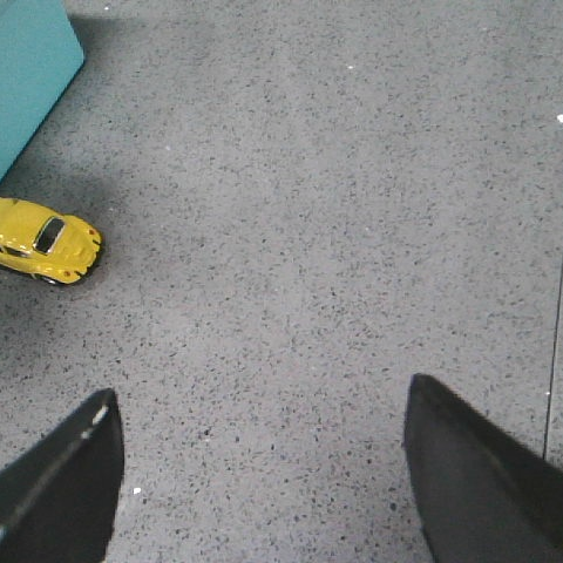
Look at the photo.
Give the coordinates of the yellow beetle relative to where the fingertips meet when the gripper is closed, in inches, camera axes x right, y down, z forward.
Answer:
-6.1, -2.1, 10.0
